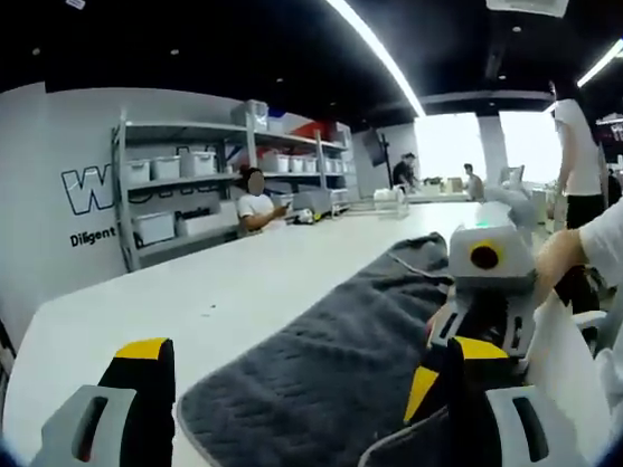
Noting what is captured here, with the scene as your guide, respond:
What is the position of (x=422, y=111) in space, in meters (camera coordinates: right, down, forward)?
(2.638, -2.926, 4.667)

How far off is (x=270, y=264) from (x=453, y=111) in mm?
6902

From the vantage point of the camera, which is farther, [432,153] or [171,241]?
[432,153]

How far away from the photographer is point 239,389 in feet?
0.625

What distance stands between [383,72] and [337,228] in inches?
148.45

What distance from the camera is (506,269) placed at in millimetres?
133

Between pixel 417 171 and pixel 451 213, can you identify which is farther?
pixel 417 171

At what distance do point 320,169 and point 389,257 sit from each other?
3.465 m

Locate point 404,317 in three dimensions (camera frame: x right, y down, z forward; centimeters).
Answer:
(12.3, 11.1, 28.4)

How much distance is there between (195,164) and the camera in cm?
202.9

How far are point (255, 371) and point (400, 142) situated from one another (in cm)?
720.7

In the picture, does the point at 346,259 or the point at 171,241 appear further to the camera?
the point at 171,241

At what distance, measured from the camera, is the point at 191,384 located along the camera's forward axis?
0.639ft

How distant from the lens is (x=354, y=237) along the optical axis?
0.867 m

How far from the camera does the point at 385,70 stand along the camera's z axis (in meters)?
3.326

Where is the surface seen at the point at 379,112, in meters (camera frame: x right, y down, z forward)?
(1.719, -3.057, 5.247)

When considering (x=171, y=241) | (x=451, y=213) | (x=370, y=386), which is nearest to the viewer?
(x=370, y=386)

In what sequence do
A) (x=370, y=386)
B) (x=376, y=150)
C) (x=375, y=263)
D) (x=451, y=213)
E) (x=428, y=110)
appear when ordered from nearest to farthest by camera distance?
(x=370, y=386) < (x=375, y=263) < (x=451, y=213) < (x=376, y=150) < (x=428, y=110)

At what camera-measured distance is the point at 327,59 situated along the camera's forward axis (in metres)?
2.776

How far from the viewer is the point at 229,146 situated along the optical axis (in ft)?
9.905

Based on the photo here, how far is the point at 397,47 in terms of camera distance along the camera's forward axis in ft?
9.154

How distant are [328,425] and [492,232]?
193mm

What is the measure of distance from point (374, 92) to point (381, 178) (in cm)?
236.8
